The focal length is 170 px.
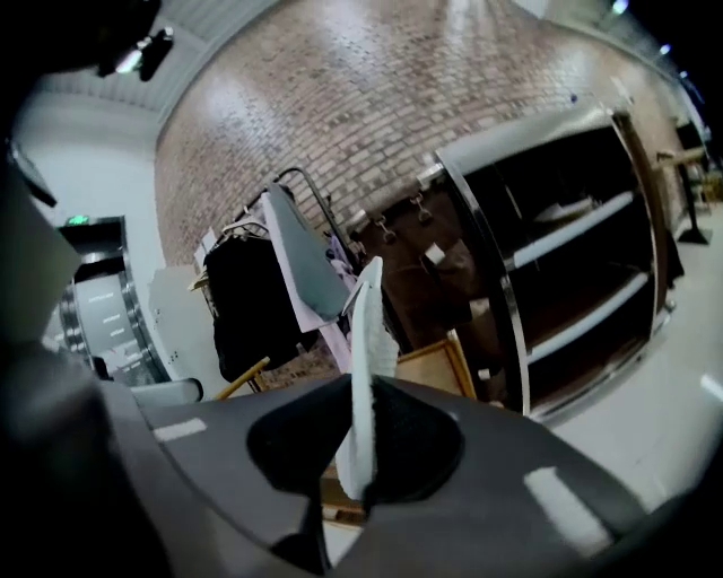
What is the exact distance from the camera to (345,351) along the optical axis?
638 mm

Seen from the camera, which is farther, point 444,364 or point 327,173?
point 327,173

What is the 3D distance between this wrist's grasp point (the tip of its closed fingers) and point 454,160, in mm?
462

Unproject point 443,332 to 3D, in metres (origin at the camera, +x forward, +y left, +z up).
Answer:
(0.446, -0.224, -0.123)

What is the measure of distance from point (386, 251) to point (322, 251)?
18.7 centimetres

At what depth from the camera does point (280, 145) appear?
2.778ft

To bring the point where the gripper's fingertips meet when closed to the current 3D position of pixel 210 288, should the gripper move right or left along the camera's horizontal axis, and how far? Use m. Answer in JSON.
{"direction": "left", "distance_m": 0.672}

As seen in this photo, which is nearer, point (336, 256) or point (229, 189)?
point (336, 256)

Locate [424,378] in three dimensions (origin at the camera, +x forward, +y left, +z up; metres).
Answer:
(0.325, -0.128, -0.191)

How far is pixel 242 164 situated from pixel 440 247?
1465mm

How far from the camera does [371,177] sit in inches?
31.07

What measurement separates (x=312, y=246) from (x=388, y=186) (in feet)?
1.863

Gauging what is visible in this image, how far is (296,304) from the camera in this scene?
49.8 centimetres

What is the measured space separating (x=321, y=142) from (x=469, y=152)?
87.8cm

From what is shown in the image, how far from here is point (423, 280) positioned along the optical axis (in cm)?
39.8

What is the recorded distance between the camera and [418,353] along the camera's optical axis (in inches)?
15.93

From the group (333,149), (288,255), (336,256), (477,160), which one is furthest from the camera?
(333,149)

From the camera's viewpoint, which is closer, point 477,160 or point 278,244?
point 477,160

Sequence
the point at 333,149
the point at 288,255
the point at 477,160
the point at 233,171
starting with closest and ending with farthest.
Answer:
the point at 477,160 < the point at 288,255 < the point at 333,149 < the point at 233,171

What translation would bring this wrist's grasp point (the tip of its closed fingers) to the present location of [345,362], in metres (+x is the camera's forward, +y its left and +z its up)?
(0.540, 0.066, -0.244)

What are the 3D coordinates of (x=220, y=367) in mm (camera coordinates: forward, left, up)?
(817, 883, -489)

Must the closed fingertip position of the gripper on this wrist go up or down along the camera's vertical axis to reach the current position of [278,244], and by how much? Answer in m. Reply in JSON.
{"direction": "up", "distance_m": 0.190}

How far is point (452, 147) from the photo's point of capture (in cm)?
30.5

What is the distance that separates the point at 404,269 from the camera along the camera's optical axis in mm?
401

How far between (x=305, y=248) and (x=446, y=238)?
38.5 centimetres

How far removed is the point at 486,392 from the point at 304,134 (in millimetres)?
1510

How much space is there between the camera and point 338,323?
64.1 centimetres
